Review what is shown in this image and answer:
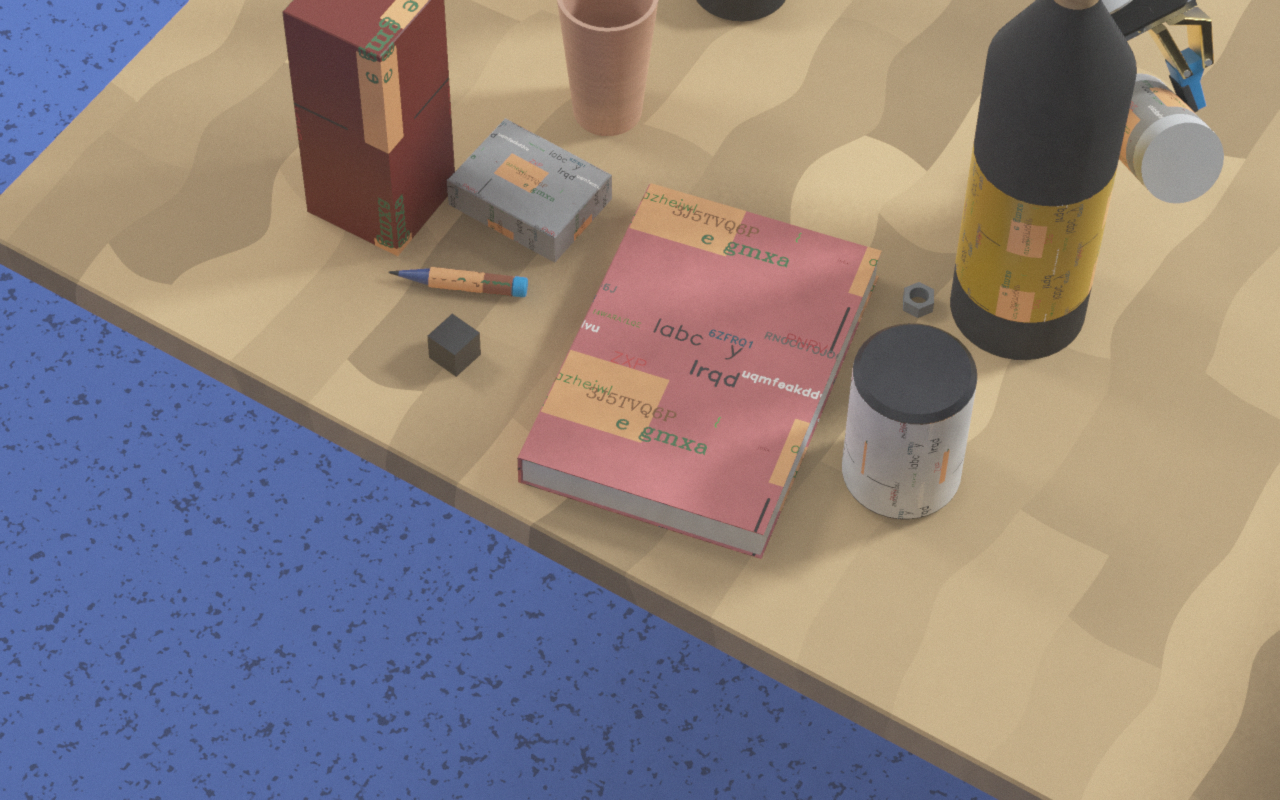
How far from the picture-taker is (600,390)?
6.213ft

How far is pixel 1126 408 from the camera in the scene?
1923 millimetres

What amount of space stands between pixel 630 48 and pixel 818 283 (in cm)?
19.7

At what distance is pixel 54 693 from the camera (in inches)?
100.54

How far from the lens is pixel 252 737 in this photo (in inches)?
99.65

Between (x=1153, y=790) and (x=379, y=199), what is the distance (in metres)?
0.613

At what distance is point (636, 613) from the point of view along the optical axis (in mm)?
2605

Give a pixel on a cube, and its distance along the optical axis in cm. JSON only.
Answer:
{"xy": [454, 345], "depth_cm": 191.8}

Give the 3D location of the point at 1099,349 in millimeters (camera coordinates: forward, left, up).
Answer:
(1950, -295, 32)

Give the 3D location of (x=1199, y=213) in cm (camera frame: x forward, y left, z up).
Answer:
(201.7, -37.1, 12.4)

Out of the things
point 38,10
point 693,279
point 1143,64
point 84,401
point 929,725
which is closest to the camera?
point 929,725

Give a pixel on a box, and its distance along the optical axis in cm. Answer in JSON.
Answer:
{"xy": [529, 190], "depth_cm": 198.8}

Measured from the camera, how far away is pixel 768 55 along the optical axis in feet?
6.873

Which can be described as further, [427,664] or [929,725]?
[427,664]

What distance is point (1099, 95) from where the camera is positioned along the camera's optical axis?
1.753 m

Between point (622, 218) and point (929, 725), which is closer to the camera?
point (929, 725)

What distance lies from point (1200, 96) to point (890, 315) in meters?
0.240

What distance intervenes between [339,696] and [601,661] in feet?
0.730

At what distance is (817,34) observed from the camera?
2107 millimetres
